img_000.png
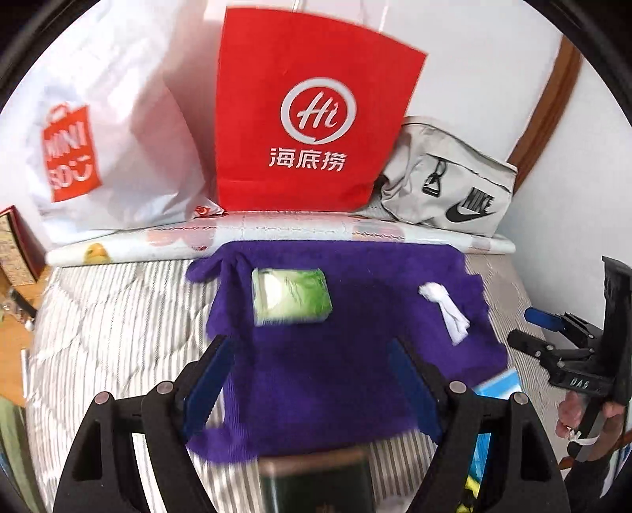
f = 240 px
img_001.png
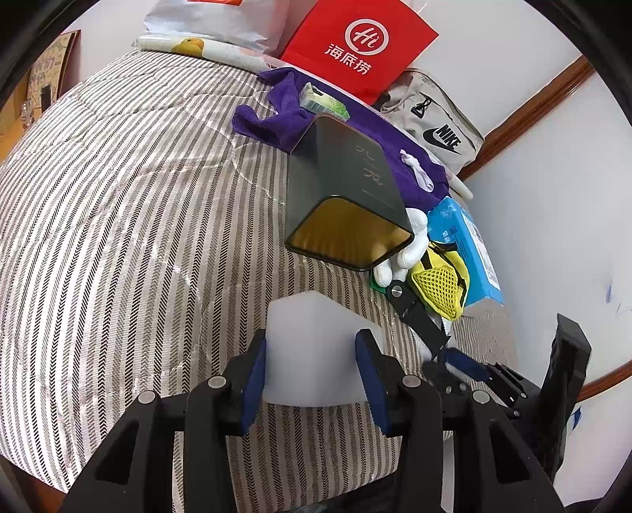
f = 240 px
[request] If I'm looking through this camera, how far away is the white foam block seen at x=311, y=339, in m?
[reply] I'd estimate 0.108 meters.
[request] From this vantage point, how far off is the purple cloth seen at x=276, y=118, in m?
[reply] Depth: 0.188 meters.
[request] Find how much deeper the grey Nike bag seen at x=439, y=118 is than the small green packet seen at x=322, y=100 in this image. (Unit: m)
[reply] The gap is 0.147 meters.
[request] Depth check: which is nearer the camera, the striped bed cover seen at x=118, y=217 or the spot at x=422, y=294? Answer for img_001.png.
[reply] The striped bed cover seen at x=118, y=217, by the look of it.
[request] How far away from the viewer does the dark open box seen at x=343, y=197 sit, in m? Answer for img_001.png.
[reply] 0.132 meters.
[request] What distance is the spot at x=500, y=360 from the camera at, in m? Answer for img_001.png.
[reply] It's roughly 0.335 meters from the lens.
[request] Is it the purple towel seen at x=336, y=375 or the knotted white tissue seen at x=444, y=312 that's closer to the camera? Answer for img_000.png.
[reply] The purple towel is closer.
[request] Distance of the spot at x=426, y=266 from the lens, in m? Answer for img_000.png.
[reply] I'd say 0.320 meters.
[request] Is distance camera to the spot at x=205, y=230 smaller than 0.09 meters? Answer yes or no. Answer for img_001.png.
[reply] no
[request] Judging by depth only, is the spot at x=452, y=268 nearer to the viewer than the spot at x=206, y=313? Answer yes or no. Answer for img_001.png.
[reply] no
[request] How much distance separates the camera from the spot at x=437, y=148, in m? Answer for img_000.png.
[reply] The camera is 0.303 meters from the spot at x=437, y=148.
